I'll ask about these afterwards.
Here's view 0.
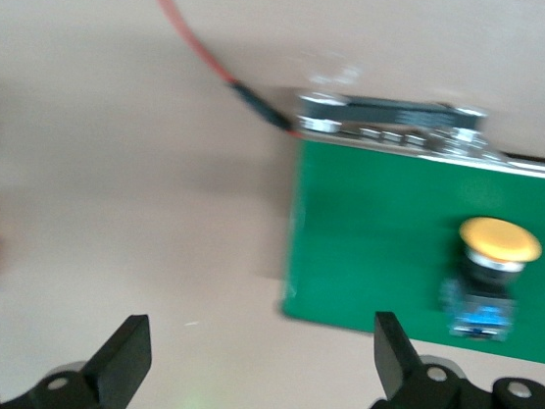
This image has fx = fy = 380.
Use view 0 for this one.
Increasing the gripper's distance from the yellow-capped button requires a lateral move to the left.
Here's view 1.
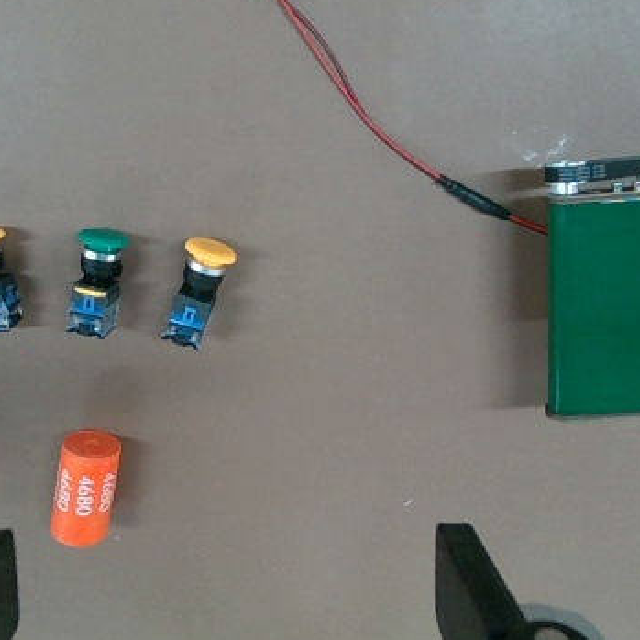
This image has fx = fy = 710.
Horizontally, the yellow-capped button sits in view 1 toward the left.
